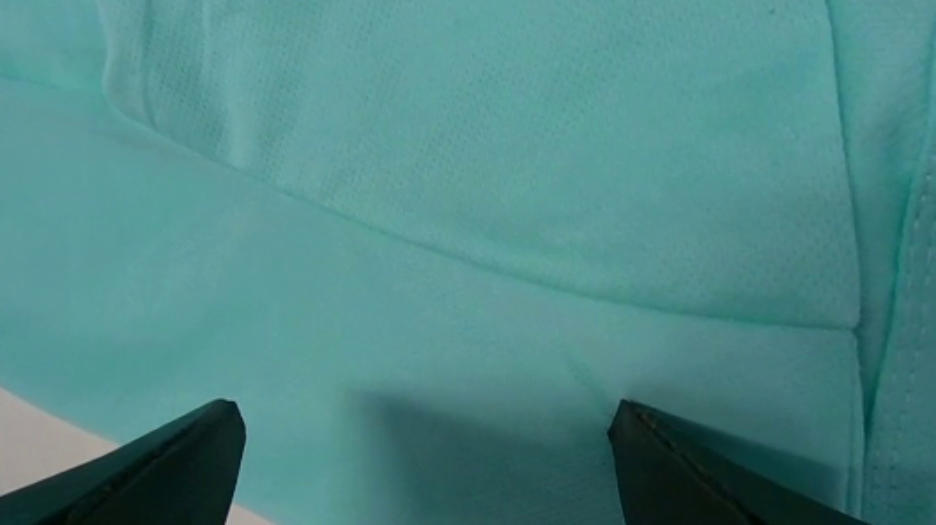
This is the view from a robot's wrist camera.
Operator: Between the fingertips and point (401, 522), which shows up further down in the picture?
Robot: point (401, 522)
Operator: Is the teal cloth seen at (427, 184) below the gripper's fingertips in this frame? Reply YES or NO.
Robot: NO
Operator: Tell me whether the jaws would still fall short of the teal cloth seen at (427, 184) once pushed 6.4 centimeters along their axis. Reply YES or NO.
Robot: NO
